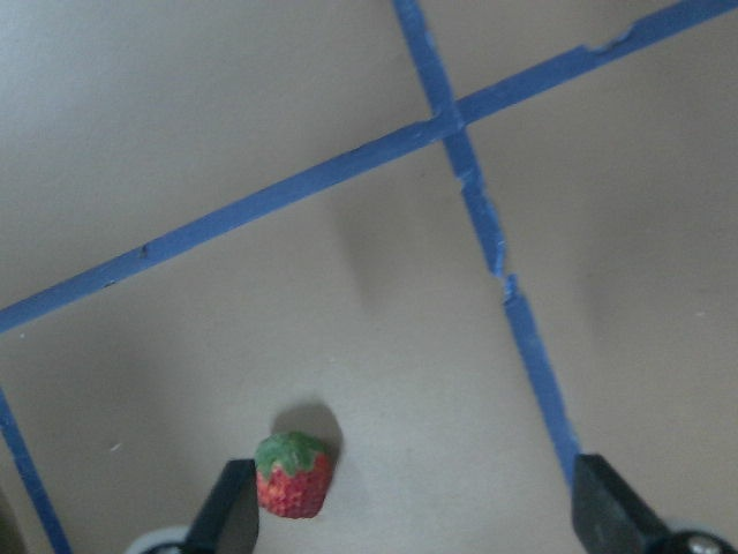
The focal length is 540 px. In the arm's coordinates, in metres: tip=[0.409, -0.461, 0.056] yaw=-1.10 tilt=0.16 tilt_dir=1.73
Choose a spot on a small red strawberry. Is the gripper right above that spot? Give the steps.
Small red strawberry: at (293, 462)
Going straight down, the gripper lands at: (423, 413)
Offset right in the image ≈ -0.051 m
Offset up in the image ≈ -0.016 m
Image right, in the arm's axes = (cos(yaw), sin(yaw)) = (cos(-1.10), sin(-1.10)) = (0.454, -0.891)
Image up, in the arm's axes = (-sin(yaw), cos(yaw)) = (0.891, 0.454)
Move = offset right · image right + offset up · image up = -0.051 · (0.454, -0.891) + (-0.016) · (0.891, 0.454) = (-0.037, 0.038) m
Target = tip + move = (0.409, -0.461) + (-0.037, 0.038) = (0.372, -0.423) m
Length of the move = √((-0.037)² + 0.038²) = 0.053 m
Lined up (within 0.02 m)? 0.053 ≥ 0.02, so no
